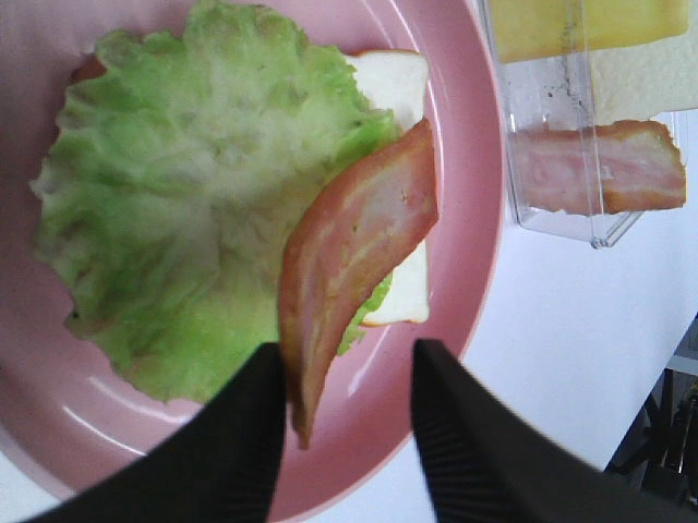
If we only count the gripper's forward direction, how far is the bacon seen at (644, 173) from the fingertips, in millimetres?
133 mm.
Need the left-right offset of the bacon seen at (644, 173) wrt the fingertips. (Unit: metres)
From here, 0.134 m right.
